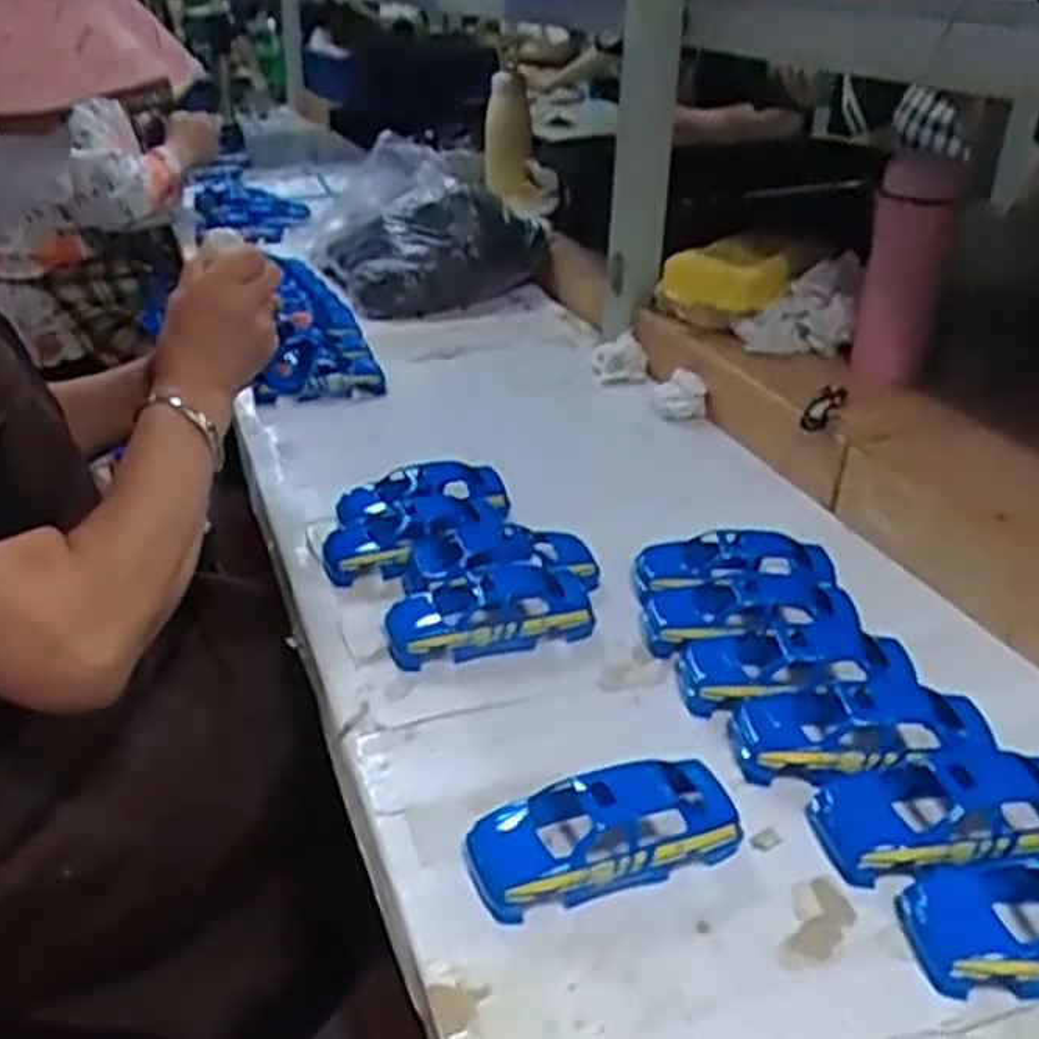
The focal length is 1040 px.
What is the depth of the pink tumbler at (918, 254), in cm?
86.7
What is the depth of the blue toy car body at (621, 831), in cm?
49.5
